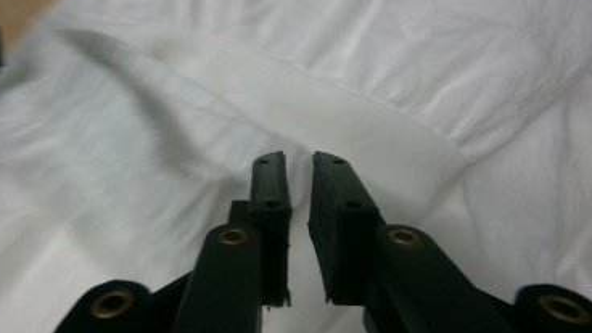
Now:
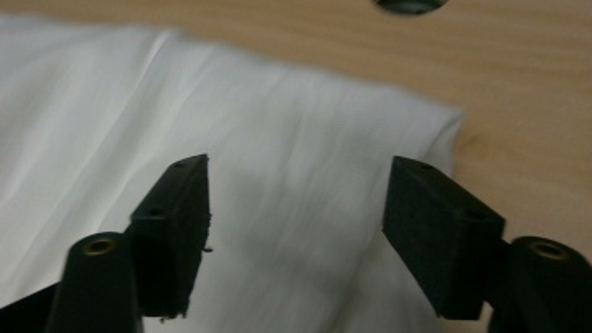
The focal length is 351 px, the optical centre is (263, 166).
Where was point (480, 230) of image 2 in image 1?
on the gripper
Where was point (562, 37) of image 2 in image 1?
out of view
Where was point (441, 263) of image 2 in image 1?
on the gripper
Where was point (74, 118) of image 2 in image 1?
[211, 75]
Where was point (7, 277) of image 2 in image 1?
[159, 208]
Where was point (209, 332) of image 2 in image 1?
hidden
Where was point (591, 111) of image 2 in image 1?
out of view
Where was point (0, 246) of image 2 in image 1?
[151, 182]
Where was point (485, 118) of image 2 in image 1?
out of view
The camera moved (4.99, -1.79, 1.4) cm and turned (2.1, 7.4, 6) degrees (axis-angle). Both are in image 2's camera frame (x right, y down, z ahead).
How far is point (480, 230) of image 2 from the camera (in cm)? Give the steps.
Match in image 1: it moves with the camera, so can't triangulate
Depth ≈ 7.0 cm
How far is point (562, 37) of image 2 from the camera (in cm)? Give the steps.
Match in image 1: out of view, so can't triangulate
Depth ≈ 18.7 cm
